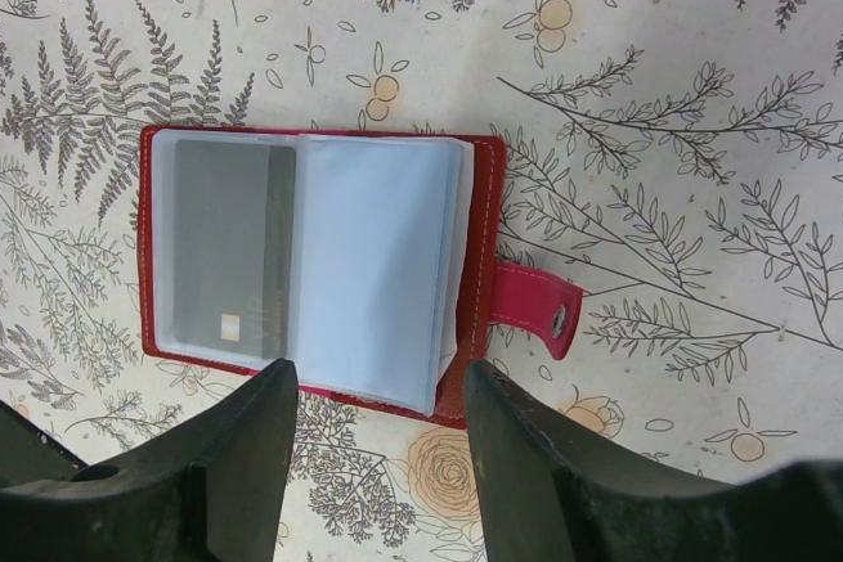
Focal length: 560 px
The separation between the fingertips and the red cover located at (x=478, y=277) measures 5.9 centimeters.
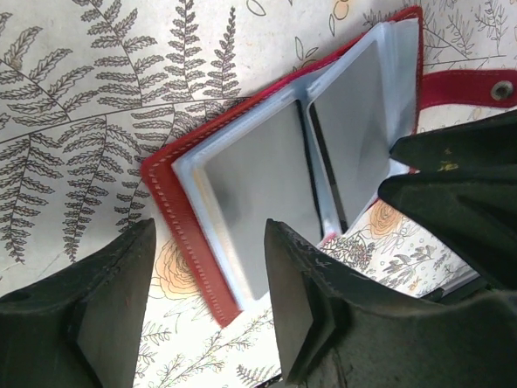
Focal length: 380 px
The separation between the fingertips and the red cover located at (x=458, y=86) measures 16.0 centimeters.
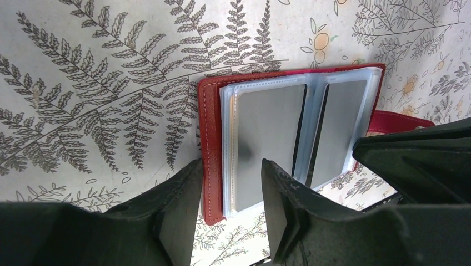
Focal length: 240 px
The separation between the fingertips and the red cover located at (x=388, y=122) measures 15.7 centimeters.
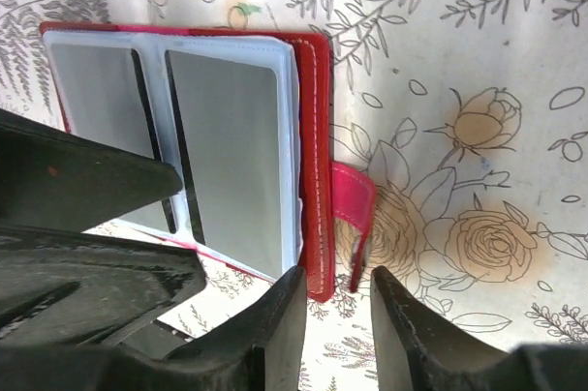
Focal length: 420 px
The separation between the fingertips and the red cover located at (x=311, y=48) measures 7.6 centimeters.
